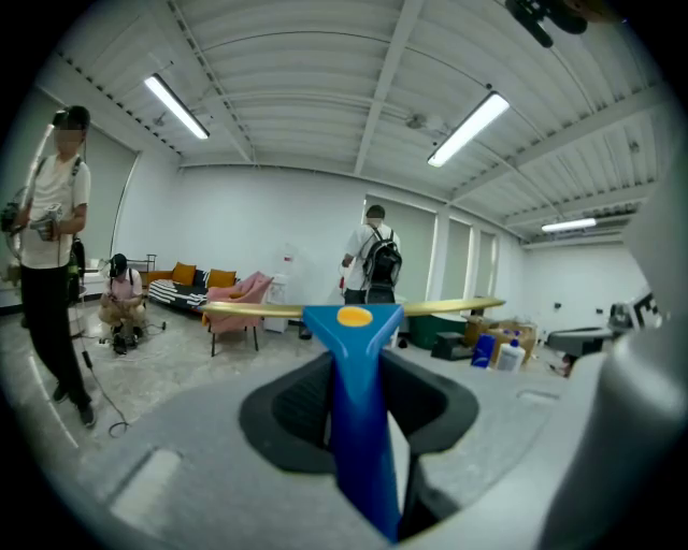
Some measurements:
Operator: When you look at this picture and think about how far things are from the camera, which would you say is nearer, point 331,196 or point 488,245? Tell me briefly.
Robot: Closer: point 331,196
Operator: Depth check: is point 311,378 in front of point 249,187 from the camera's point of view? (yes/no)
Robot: Yes
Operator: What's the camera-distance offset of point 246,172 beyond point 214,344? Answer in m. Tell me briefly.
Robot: Looks like 1.11m.
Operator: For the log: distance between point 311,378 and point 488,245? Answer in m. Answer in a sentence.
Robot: I get 4.74m.
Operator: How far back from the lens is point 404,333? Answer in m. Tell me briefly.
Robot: Depth: 2.80m.
